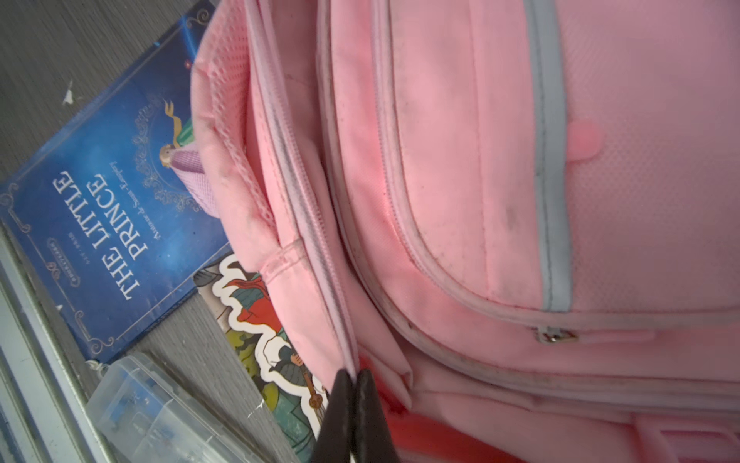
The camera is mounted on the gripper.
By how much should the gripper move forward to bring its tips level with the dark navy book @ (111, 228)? ~10.1 cm
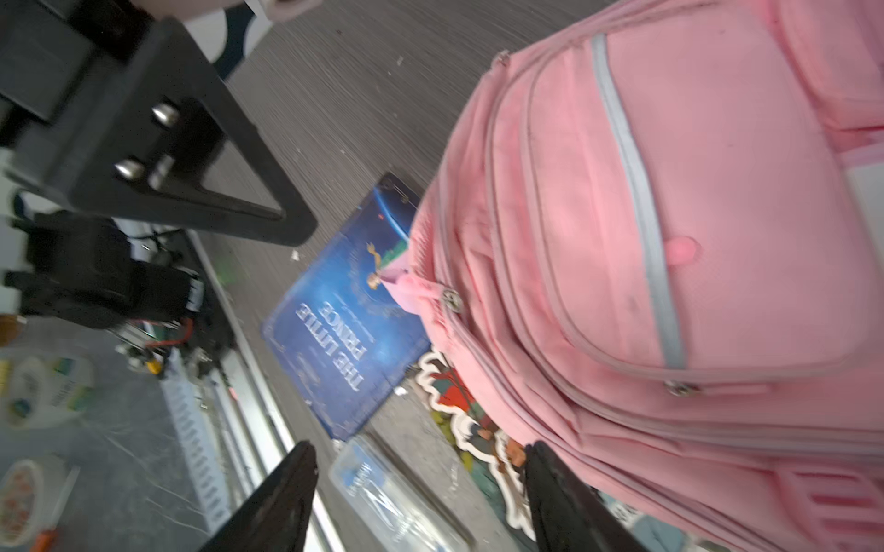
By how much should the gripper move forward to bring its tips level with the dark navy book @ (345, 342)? ~18.1 cm
